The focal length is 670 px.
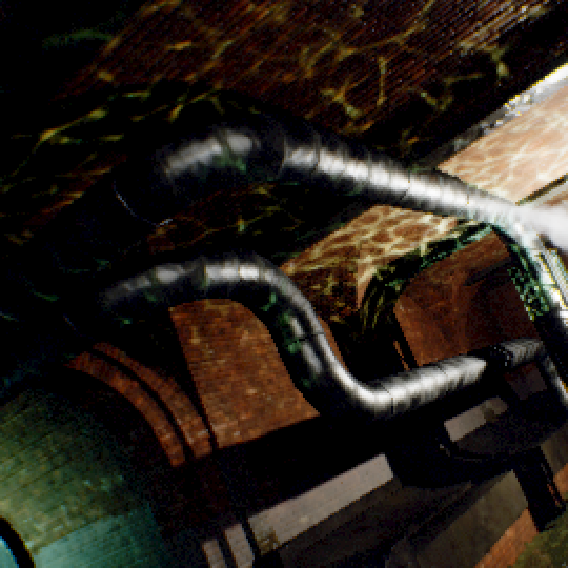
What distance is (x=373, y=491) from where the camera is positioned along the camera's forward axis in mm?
12108

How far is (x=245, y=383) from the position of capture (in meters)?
11.1

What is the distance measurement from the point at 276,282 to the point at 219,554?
3859 millimetres

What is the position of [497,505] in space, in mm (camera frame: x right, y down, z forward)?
(3563, 3682, 10562)

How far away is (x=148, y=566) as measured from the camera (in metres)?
10.7

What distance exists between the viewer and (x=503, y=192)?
11.6 m

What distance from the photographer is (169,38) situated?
488 centimetres

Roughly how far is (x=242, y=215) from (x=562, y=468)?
9876 millimetres

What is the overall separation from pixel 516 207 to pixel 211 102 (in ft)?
23.9

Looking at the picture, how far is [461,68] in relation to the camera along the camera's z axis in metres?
6.77

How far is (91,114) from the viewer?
17.7ft

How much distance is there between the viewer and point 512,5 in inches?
241

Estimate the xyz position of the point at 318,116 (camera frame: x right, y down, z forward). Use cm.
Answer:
(41, -169, 696)

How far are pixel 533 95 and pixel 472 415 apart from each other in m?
11.5

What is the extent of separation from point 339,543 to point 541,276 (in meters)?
5.80

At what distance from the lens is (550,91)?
24.0 ft

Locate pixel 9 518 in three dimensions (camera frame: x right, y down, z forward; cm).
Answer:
(-459, 408, 1246)
